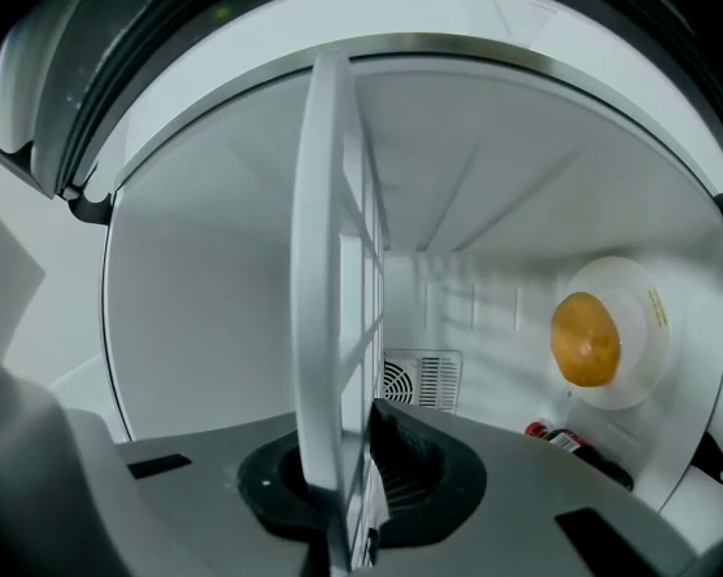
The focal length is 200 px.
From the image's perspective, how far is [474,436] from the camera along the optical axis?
0.056 m

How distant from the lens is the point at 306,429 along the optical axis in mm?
44

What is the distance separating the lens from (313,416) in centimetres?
4.4

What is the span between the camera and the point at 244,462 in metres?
0.042

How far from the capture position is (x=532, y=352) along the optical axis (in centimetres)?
20.4

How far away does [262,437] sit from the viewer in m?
0.056

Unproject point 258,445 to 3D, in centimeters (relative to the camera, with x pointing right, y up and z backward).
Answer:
(-3.6, -5.3, -5.2)

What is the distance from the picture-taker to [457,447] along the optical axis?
5.1cm

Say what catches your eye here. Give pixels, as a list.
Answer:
- white tub [609,332]

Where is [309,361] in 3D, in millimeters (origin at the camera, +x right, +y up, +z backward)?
(-13, -17, -44)

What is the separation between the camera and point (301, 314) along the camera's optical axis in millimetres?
45
